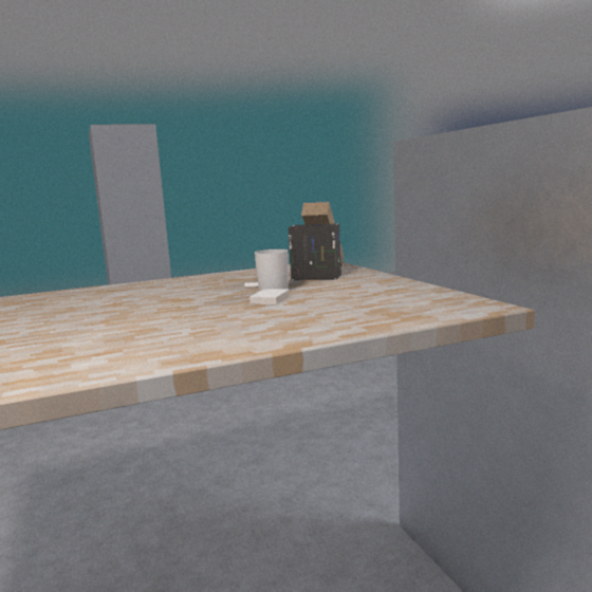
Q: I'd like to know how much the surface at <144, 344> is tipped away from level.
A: 0°
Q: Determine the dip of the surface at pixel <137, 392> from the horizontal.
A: 90°
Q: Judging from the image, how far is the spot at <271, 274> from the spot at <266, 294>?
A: 6 centimetres
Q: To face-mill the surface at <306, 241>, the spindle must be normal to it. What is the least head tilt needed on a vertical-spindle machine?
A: 90°
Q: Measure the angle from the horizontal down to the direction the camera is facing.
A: 12°
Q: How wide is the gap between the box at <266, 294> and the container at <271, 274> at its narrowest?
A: 1 centimetre
